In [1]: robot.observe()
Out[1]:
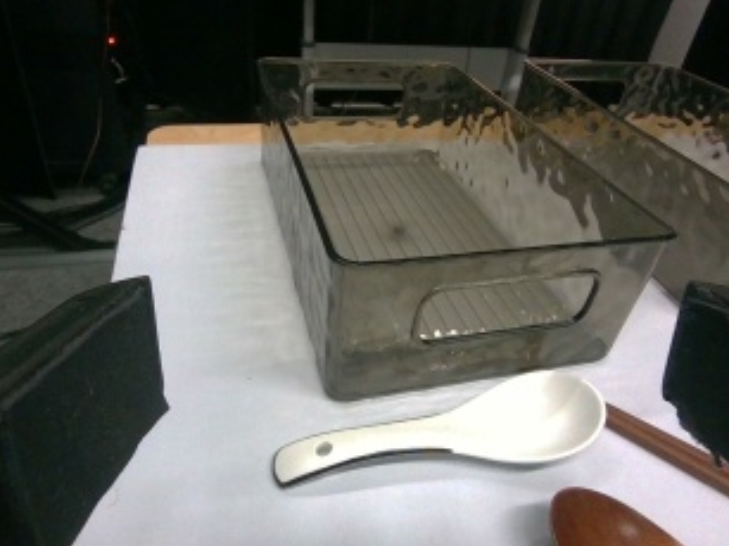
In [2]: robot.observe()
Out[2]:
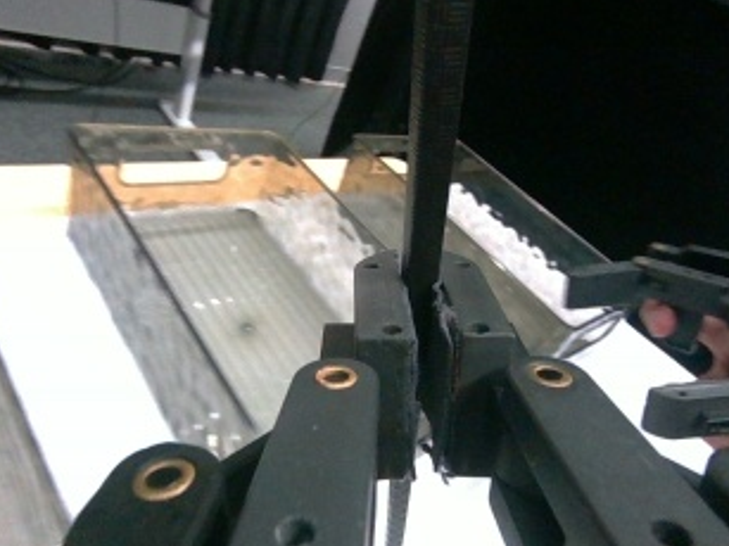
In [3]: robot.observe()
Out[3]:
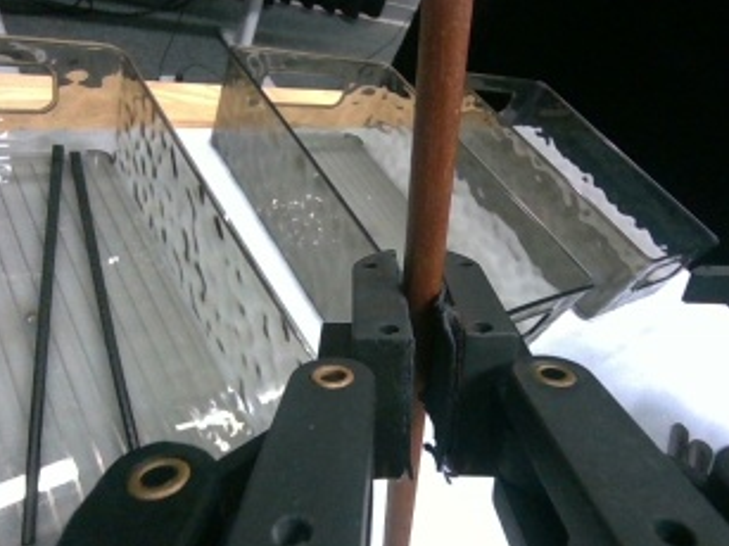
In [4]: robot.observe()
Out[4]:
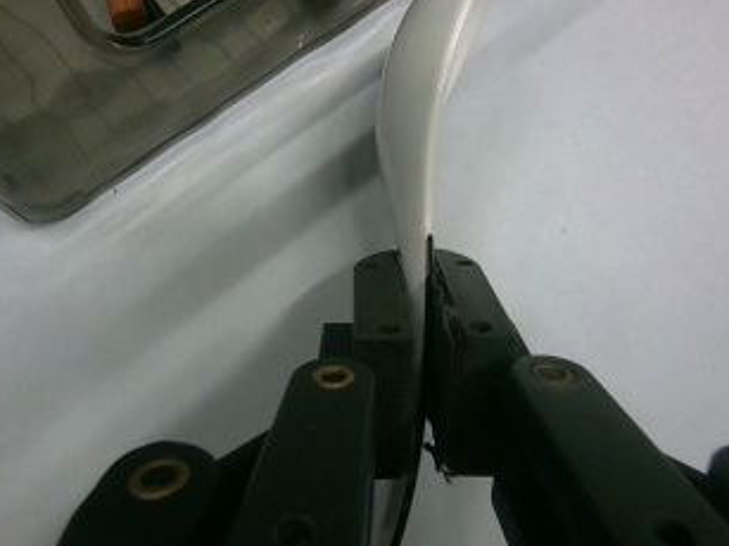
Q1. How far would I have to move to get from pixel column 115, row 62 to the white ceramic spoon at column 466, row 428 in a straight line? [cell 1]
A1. Roughly 189.0cm.

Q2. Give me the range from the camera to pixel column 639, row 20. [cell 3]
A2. Approximately 109.2cm.

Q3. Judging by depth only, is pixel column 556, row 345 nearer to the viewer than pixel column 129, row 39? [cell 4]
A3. No

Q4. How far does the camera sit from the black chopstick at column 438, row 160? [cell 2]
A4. 7.9cm from the camera.

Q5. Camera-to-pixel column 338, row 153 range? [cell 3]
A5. About 46.2cm.

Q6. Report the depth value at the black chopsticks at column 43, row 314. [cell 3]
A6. Around 24.9cm.

